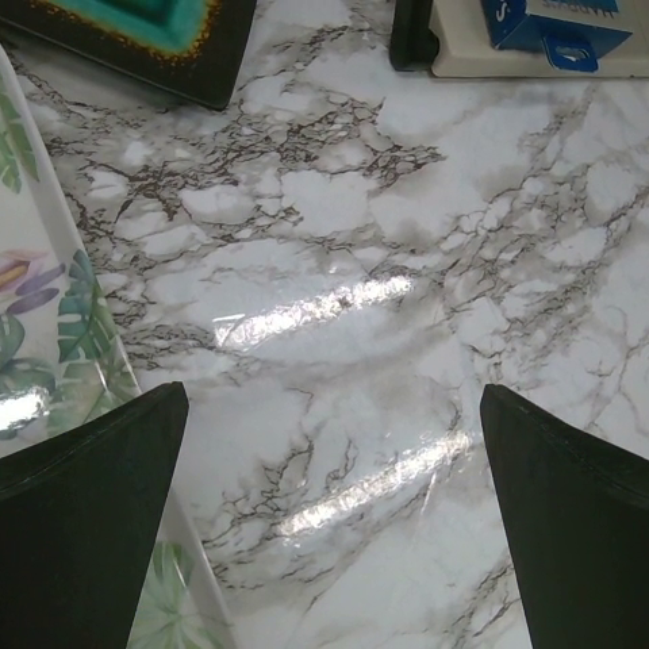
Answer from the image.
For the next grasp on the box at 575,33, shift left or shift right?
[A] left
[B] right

[B]

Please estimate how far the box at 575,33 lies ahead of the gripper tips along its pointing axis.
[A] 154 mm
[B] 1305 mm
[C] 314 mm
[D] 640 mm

[C]

